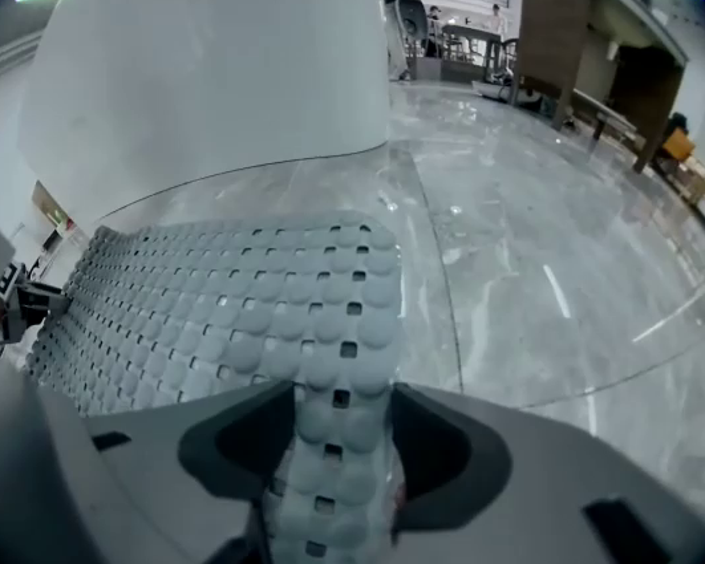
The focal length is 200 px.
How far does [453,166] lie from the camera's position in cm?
24.6

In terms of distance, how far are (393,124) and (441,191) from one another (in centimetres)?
28.3

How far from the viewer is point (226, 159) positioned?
277 mm

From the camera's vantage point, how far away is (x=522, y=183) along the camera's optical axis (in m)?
0.221

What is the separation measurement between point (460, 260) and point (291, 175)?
0.249 metres

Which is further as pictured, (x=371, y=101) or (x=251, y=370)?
(x=371, y=101)

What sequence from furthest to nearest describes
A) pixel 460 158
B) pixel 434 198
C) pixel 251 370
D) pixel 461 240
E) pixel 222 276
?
pixel 460 158 → pixel 434 198 → pixel 461 240 → pixel 222 276 → pixel 251 370

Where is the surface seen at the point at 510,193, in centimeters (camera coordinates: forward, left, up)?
(20.8, -20.3, 11.4)

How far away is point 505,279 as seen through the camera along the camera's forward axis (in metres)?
0.144

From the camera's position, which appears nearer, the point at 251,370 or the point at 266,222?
the point at 251,370

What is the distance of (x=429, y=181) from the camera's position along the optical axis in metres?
0.226

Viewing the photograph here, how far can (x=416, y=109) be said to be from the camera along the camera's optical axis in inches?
17.81

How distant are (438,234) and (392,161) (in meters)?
0.158

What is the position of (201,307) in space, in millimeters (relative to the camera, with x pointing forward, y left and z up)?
(123, 109, -18)

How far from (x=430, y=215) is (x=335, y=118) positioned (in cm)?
19.1

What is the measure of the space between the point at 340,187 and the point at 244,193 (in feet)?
0.472

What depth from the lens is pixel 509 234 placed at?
17.0 centimetres

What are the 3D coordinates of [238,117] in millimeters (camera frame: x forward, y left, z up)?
(224, 168, 246)

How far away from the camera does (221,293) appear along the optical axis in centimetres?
12.6

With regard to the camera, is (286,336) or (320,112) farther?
(320,112)

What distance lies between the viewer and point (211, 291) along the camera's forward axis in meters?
0.128

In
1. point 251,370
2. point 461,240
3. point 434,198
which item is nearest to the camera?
point 251,370

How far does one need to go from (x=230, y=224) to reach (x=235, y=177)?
0.680ft
